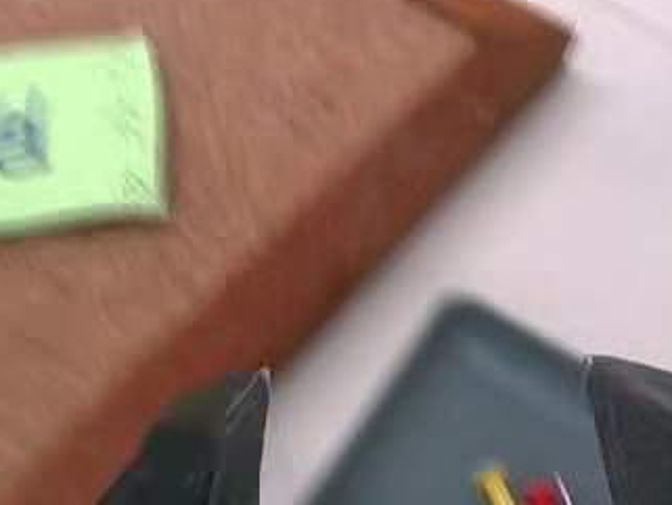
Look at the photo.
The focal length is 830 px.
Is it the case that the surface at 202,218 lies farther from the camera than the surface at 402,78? No
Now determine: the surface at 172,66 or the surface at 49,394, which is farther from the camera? The surface at 172,66
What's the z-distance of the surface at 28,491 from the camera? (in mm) 133 mm
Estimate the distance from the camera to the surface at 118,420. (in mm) 141 mm
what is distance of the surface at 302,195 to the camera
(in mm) 176 mm
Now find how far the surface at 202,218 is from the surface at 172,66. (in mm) 45 mm
